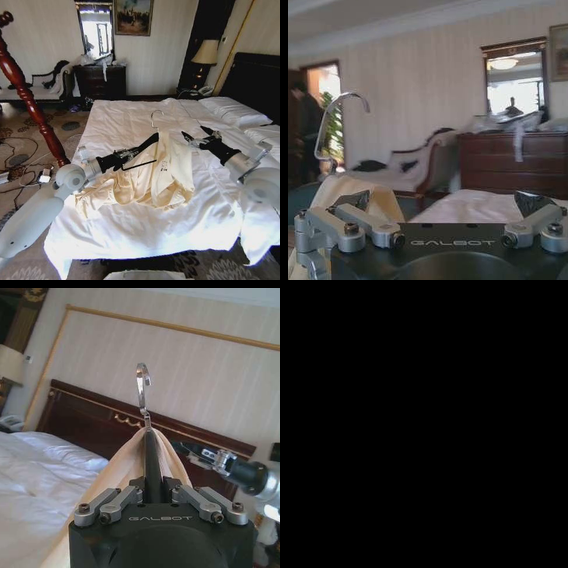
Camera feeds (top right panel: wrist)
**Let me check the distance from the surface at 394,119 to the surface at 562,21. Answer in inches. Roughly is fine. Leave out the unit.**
97

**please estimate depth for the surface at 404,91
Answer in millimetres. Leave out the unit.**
4269

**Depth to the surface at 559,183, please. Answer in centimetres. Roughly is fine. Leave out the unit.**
296

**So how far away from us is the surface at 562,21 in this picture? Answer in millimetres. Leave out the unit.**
3237

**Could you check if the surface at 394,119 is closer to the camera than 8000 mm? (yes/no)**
yes

